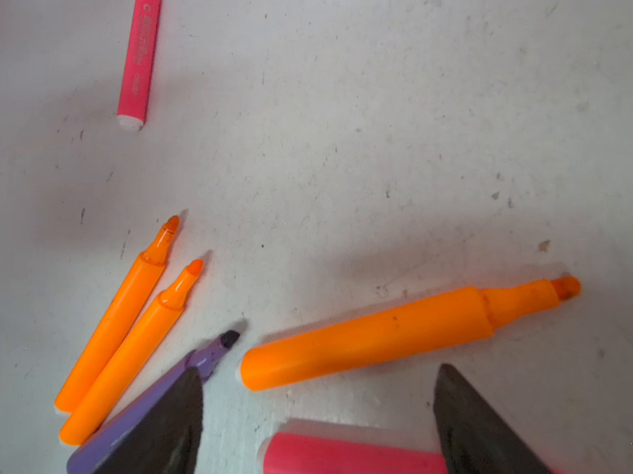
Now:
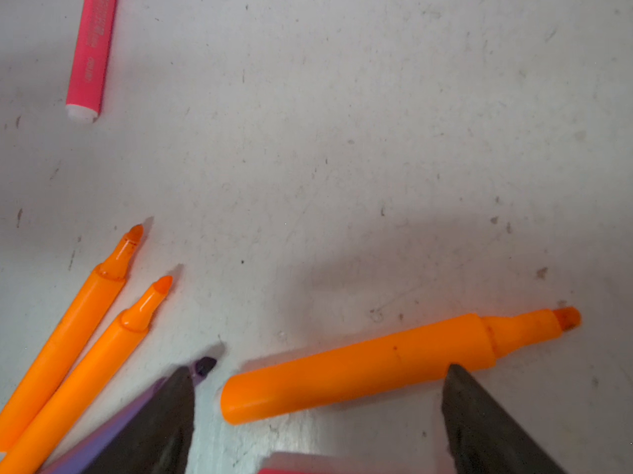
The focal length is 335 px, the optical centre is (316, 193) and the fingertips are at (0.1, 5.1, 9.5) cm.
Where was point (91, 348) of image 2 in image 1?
[137, 323]
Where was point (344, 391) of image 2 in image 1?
[351, 361]
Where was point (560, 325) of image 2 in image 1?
[558, 294]
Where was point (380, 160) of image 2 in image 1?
[385, 145]
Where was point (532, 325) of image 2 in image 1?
[529, 295]
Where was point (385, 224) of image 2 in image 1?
[390, 205]
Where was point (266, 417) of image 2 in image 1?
[282, 385]
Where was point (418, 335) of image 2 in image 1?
[417, 307]
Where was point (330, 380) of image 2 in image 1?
[338, 351]
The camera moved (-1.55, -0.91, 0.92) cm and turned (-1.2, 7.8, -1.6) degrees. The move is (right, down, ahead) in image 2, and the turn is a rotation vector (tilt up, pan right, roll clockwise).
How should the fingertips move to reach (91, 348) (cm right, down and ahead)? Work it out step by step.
Match in image 1: (137, 323)
Lens distortion: small
Corrected for the turn = (137, 323) rotated by (1.2, -7.8, 1.6) degrees = (71, 320)
Disparity in y = 320 - 348 = -28 px
Pixels from centre = 320 - 193 = 127 px
Depth = (focal length × move down - pixels from centre × move ahead) / disparity = (335 × (-0.91) - 127 × 0.92) / (-28) = (-304.85 - 116.84) / (-28) = -421.69 / (-28) = 15.1 cm
Right of the camera ≈ -10.1 cm
Down from the camera ≈ 6.5 cm
From the fingertips = (right, down, depth) - fingertips = (-10.1, 6.5, 15.1) - (0.1, 5.1, 9.5) = (-10.2, 1.4, 5.6) cm
Would closing now pinch that exact spot? no
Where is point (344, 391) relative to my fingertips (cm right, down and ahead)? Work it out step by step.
Match in image 1: (351, 361)
Lens distortion: small
Corrected for the turn = (351, 361) rotated by (1.2, -7.8, 1.6) degrees = (301, 352)
Disparity in x = 301 - 344 = -43 px
Pixels from centre = 301 - 316 = -15 px
Depth = (focal length × move right - pixels from centre × move ahead) / disparity = (335 × (-1.55) - (-15) × 0.92) / (-43) = (-519.25 - (-13.8)) / (-43) = -505.45 / (-43) = 11.8 cm
Right of the camera ≈ 1.0 cm
Down from the camera ≈ 6.5 cm
From the fingertips = (right, down, depth) - fingertips = (1.0, 6.5, 11.8) - (0.1, 5.1, 9.5) = (0.9, 1.4, 2.3) cm
Would closing now pinch that exact spot? no
